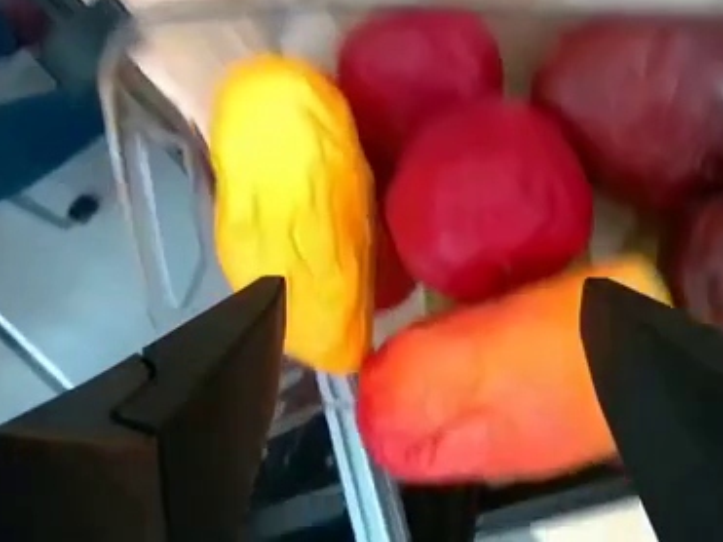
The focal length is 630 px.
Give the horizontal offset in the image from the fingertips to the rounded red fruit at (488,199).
Right 2.2 centimeters

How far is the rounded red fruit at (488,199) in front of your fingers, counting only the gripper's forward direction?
7.7 centimeters

